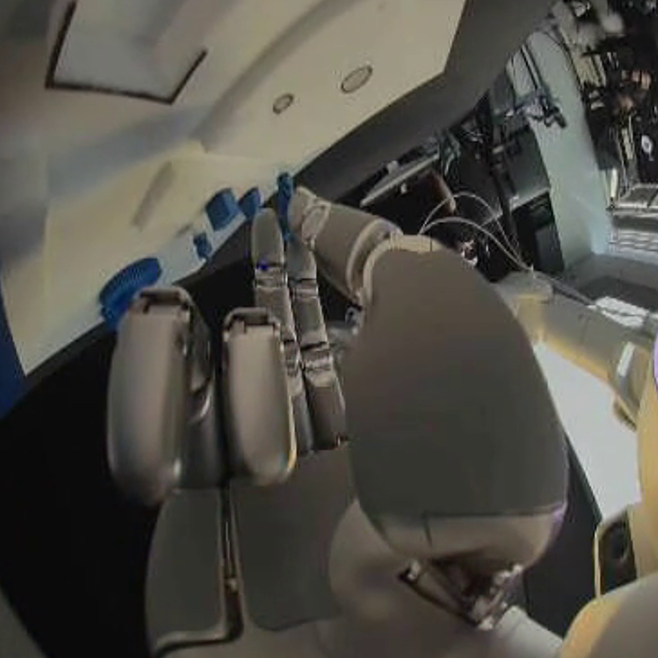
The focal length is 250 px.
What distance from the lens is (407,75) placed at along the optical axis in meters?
0.149

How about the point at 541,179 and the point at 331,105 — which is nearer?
the point at 331,105

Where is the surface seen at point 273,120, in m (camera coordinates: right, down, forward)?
(-0.035, -0.097, 0.120)

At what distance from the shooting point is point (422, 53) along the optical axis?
0.405 feet

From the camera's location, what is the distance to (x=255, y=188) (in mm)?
196

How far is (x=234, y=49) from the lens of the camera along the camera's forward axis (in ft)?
0.210

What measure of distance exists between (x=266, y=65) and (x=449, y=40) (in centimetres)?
15.0

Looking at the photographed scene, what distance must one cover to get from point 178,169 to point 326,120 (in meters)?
0.112

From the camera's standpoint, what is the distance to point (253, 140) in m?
0.129

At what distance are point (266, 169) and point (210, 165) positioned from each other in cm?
6.7

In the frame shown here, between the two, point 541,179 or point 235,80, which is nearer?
point 235,80

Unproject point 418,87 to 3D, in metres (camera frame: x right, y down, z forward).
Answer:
(0.087, -0.195, 0.185)

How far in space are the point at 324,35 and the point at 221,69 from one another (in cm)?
4.5

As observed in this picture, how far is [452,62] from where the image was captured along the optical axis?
0.510 feet

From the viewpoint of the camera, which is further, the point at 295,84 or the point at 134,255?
the point at 134,255

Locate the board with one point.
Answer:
(127, 109)

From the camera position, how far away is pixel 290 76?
90 millimetres

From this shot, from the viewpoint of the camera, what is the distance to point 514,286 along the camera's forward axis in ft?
1.268
